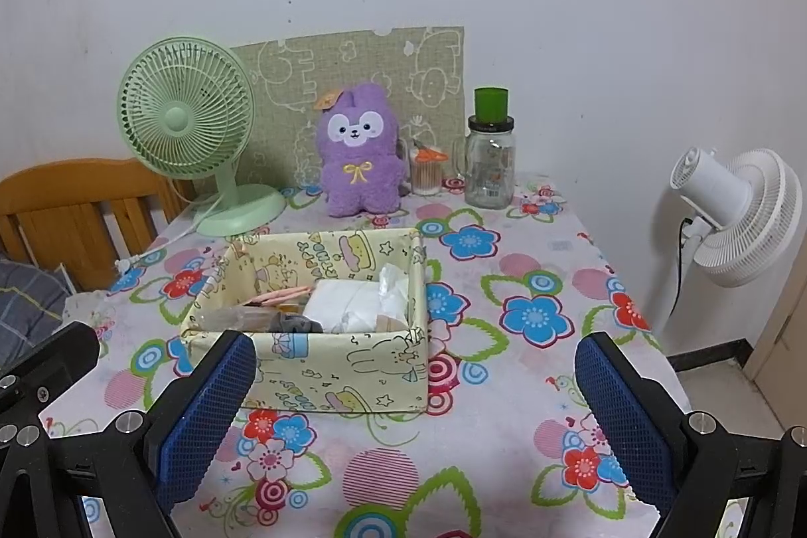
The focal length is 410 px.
| closer to viewer the green desk fan at [186, 106] vs the white floor fan at [747, 202] | The green desk fan |
| the purple plush toy width (real) | 12.0 centimetres |
| larger camera distance the yellow cartoon-print box or the purple plush toy | The purple plush toy |
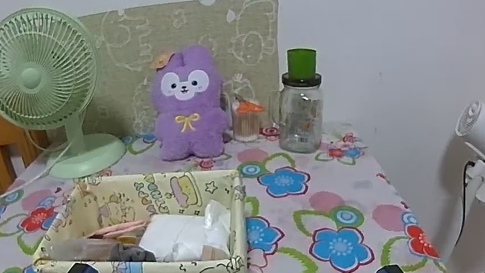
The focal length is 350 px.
| closer to viewer the purple plush toy vs the green desk fan | The green desk fan |
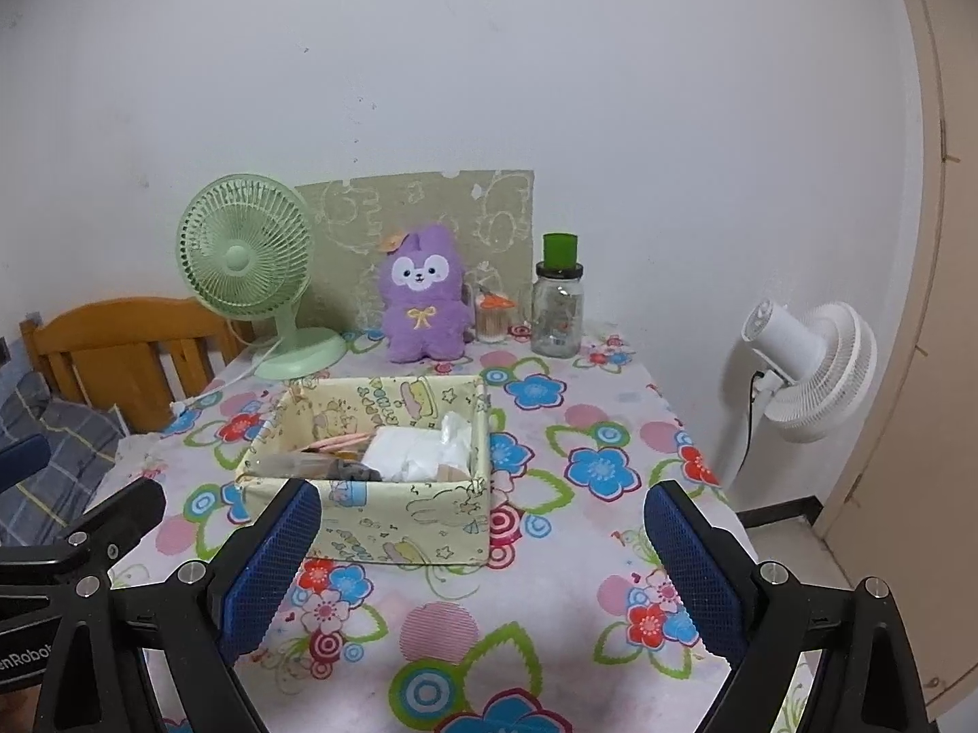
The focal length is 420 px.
| closer to viewer the box vs the green desk fan at [245, 231] | The box |
